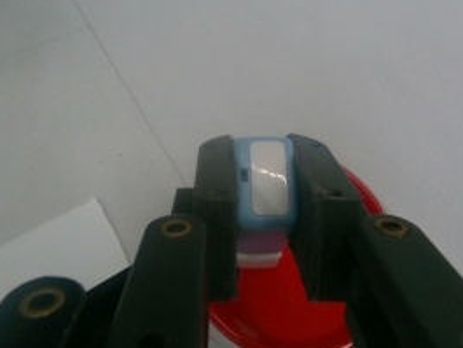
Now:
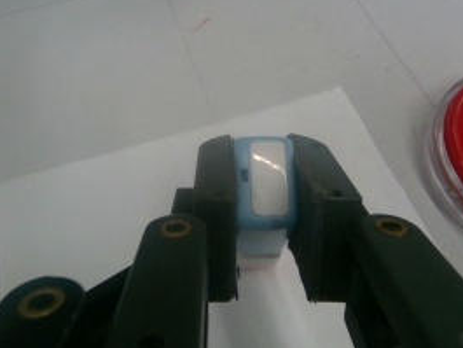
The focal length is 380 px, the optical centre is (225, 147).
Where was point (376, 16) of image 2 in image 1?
[144, 102]
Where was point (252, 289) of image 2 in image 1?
out of view
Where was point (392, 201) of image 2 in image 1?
hidden
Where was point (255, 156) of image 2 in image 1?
moved
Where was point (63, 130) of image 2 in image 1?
out of view
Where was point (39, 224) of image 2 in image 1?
out of view
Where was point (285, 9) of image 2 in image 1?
[47, 110]
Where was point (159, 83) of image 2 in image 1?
out of view
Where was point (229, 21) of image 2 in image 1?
out of view
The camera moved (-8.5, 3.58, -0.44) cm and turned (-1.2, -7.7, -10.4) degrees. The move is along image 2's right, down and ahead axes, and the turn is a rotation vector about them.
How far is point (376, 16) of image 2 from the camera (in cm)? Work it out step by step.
Same point in image 1: (144, 102)
Lens distortion: small
Corrected for the turn = (144, 102) rotated by (1.2, 7.7, 10.4) degrees = (206, 86)
Parallax in x = 206 − 376 = -170 px
Pixels from centre = 206 − 225 = -19 px
Depth = (focal length × move right − pixels from centre × move ahead) ÷ parallax = (380 × (-8.5) − (-19) × (-0.44)) ÷ (-170) = (-3230 − 8.36) ÷ (-170) = -3238.36 ÷ (-170) = 19.0 cm
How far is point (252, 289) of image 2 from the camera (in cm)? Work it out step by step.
Same point in image 1: out of view, so can't triangulate
Depth ≈ 12.8 cm
